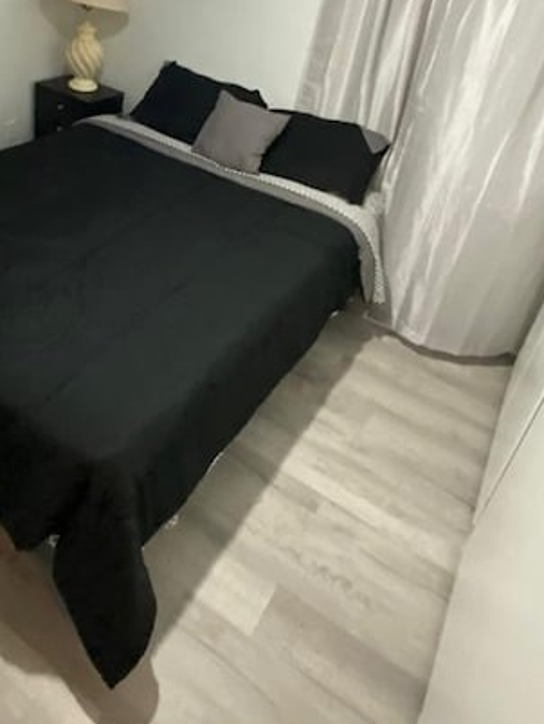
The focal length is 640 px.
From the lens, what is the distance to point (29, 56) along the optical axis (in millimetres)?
2919

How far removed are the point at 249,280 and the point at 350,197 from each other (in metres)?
0.77

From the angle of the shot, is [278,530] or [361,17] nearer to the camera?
[278,530]

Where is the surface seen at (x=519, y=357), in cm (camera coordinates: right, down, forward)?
(90, -6, 260)

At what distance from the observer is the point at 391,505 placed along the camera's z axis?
2126mm

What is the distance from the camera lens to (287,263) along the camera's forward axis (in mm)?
2045

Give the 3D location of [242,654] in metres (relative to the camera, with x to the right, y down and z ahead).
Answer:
(-0.09, 0.64, 1.70)

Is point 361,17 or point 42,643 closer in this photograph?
point 42,643

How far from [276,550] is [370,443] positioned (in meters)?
0.55

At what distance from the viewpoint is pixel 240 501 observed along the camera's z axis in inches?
78.9

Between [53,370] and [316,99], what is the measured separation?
5.65 ft

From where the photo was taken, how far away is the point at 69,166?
7.66 ft

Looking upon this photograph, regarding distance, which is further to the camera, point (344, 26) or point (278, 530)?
point (344, 26)

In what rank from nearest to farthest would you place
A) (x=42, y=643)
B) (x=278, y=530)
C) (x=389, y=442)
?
(x=42, y=643)
(x=278, y=530)
(x=389, y=442)

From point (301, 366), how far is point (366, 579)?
0.83 metres

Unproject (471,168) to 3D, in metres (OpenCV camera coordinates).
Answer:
(0.74, -0.74, 2.40)

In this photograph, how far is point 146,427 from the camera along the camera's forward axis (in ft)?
4.75

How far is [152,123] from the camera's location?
9.05 ft

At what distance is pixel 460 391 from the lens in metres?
2.62

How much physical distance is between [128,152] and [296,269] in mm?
1008

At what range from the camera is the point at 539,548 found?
1.18 meters

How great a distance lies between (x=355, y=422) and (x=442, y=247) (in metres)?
0.76

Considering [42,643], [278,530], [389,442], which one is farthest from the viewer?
[389,442]
